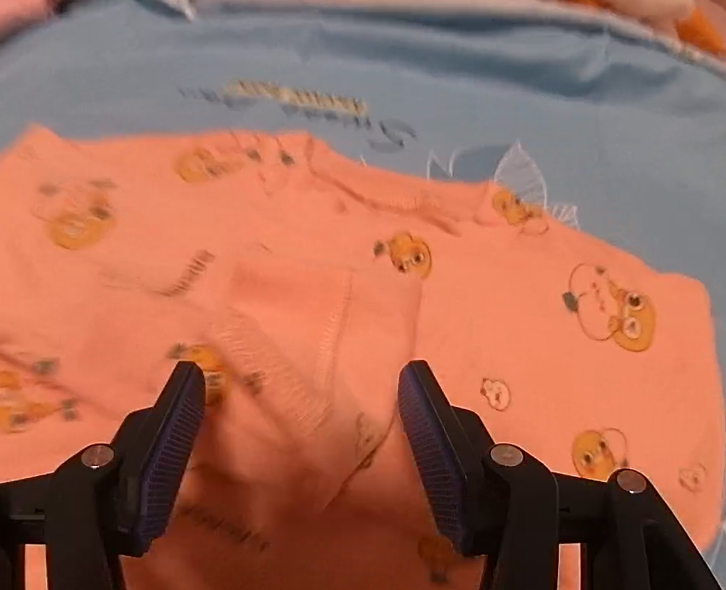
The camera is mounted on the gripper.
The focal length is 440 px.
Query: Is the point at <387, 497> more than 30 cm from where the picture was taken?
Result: No
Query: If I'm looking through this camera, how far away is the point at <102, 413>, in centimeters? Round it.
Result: 13 cm
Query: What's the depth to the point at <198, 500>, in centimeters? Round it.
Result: 12 cm
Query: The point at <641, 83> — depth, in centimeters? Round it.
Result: 29 cm
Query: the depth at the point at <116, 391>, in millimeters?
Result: 136 mm
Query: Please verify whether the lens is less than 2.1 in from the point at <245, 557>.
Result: No
